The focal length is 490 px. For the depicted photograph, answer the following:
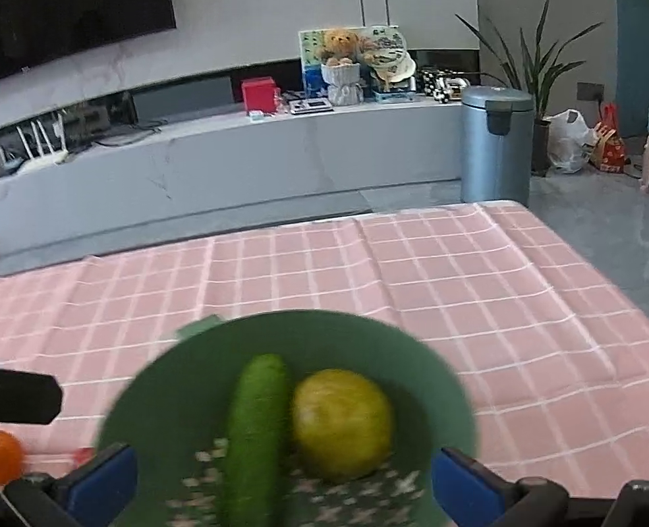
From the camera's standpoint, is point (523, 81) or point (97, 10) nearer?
point (97, 10)

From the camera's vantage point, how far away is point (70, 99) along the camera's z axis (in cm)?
173.4

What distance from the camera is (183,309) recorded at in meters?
0.48

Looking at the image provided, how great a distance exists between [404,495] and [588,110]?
2336 millimetres

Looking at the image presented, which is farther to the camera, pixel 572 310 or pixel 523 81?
pixel 523 81

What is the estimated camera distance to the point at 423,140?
176.2cm

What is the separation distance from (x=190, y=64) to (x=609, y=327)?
1775 millimetres

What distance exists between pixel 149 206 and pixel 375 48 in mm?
1040

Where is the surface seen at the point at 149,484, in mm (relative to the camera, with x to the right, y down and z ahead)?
(-101, 127, 253)

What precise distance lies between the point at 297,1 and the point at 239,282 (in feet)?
5.16

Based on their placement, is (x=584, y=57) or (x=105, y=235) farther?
(x=584, y=57)

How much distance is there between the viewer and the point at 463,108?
1532 mm

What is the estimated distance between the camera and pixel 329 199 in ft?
5.83

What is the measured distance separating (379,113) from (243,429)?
5.202ft

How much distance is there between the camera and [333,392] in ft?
0.90

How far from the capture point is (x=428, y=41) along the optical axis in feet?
6.05

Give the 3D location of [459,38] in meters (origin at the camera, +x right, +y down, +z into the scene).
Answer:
(0.562, -0.941, 1.845)

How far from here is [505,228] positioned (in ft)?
1.88

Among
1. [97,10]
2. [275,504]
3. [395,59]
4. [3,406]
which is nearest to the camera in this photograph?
[3,406]

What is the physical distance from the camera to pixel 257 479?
0.24 meters

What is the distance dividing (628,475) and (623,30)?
2.37 m

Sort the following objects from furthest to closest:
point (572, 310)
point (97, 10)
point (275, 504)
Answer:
point (97, 10)
point (572, 310)
point (275, 504)

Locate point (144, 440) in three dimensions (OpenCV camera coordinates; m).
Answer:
(-0.105, 0.102, 0.262)
